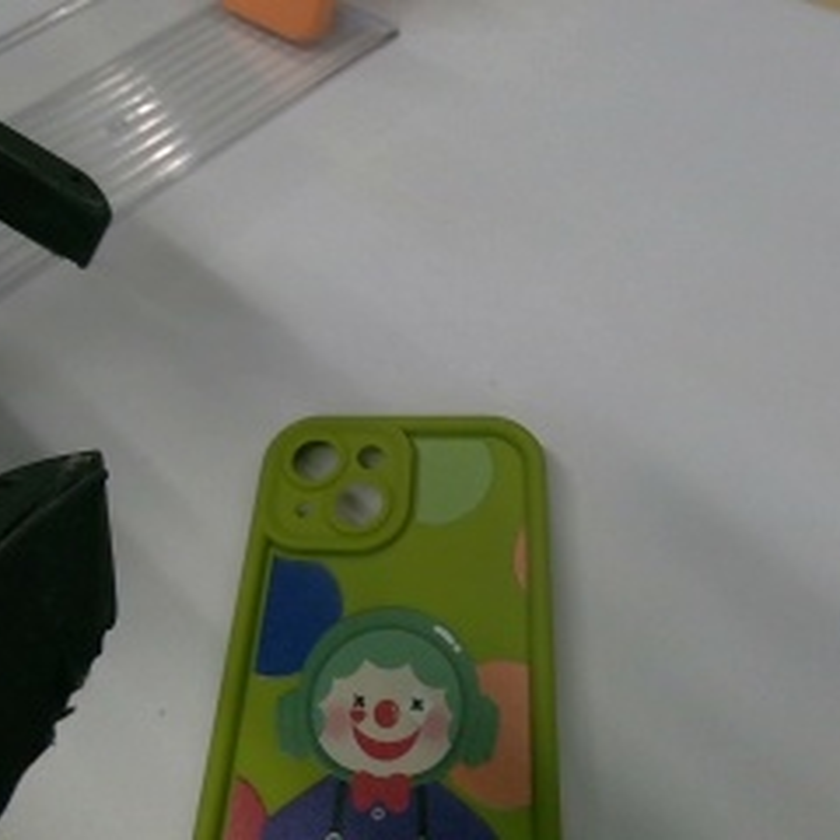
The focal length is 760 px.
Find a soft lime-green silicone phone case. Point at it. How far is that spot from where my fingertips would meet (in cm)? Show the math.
Where the fingertips would meet: at (466, 464), depth ≈ 11.2 cm
Soft lime-green silicone phone case: at (383, 743), depth ≈ 16.4 cm
Forward = object depth - fingertip depth = 16.4 - 11.2 = 5.2 cm
Right of the fingertips ≈ -1.4 cm
Down from the fingertips ≈ 6.3 cm
Distance = √(forward² + right² + down²) = √(5.2² + (-1.4)² + 6.3²) = 8.3 cm
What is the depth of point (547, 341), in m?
0.233
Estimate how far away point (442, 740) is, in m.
0.163
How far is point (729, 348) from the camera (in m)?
0.225
